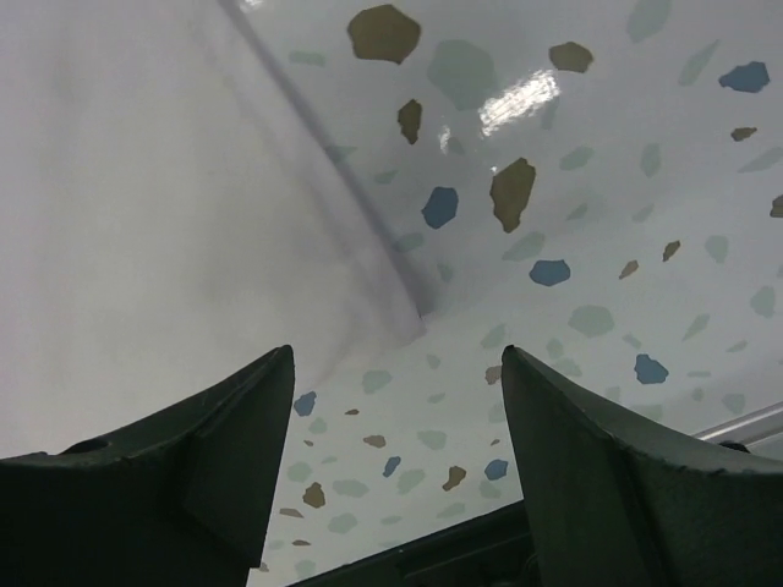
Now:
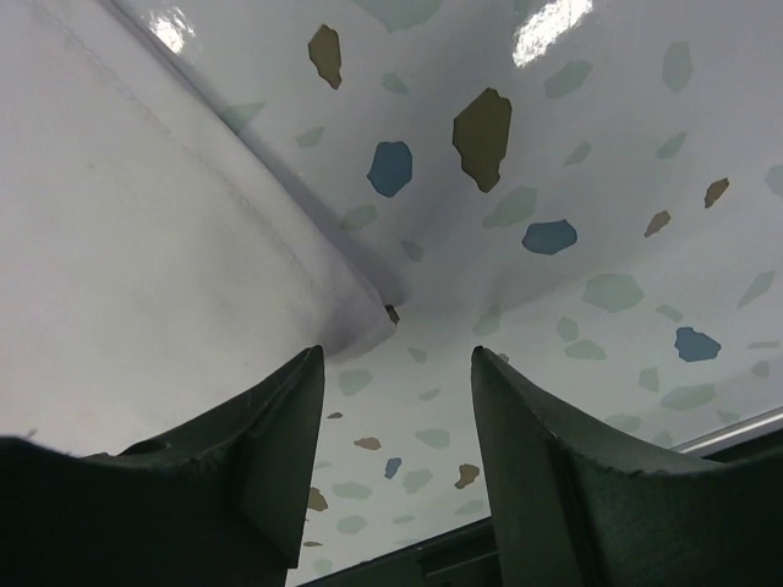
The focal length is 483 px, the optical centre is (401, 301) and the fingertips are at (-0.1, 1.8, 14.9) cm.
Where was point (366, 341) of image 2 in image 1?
[396, 344]
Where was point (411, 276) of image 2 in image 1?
[441, 293]
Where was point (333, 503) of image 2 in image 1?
[331, 500]
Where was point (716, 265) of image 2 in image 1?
[668, 306]
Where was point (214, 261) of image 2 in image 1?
[288, 263]
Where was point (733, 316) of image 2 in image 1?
[678, 348]
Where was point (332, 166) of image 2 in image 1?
[397, 200]
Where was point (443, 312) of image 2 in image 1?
[460, 325]
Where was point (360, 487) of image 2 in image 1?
[359, 484]
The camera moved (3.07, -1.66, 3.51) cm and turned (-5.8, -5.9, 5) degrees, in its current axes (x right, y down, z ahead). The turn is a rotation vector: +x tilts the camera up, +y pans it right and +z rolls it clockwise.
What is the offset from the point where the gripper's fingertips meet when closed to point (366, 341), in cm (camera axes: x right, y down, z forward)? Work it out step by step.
Match in image 1: (396, 344)
Lens distortion: small
Corrected for the turn = (396, 344) rotated by (5.8, 5.9, -5) degrees = (447, 293)
Shift in x = 447 − 366 = 81 px
Pixels from centre = 447 − 401 = 46 px
Depth = (focal length × move right − pixels from centre × move ahead) / shift = (483 × 3.07 − 46 × 3.51) / 81 = (1482.81 − 161.46) / 81 = 1321.35 / 81 = 16.3 cm
Right of the camera = (x − centre x) × depth / focal length = (366 − 401) × 16.3 / 483 = -1.2 cm
Down from the camera = (y − centre y) × depth / focal length = (341 − 301) × 16.3 / 483 = 1.3 cm
From the fingertips = (right, down, depth) − fingertips = (-1.2, 1.3, 16.3) − (-0.1, 1.8, 14.9) = (-1.1, -0.5, 1.4) cm
Is that point where the fingertips would close? maybe
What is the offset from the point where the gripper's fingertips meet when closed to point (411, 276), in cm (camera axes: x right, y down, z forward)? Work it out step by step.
Match in image 1: (441, 293)
Lens distortion: small
Corrected for the turn = (441, 293) rotated by (5.8, 5.9, -5) degrees = (489, 238)
Shift in x = 489 − 411 = 78 px
Pixels from centre = 489 − 401 = 88 px
Depth = (focal length × move right − pixels from centre × move ahead) / shift = (483 × 3.07 − 88 × 3.51) / 78 = (1482.81 − 308.88) / 78 = 1173.93 / 78 = 15.1 cm
Right of the camera = (x − centre x) × depth / focal length = (411 − 401) × 15.1 / 483 = 0.3 cm
Down from the camera = (y − centre y) × depth / focal length = (276 − 301) × 15.1 / 483 = -0.8 cm
From the fingertips = (right, down, depth) − fingertips = (0.3, -0.8, 15.1) − (-0.1, 1.8, 14.9) = (0.4, -2.6, 0.2) cm
Is that point where the fingertips would close? no
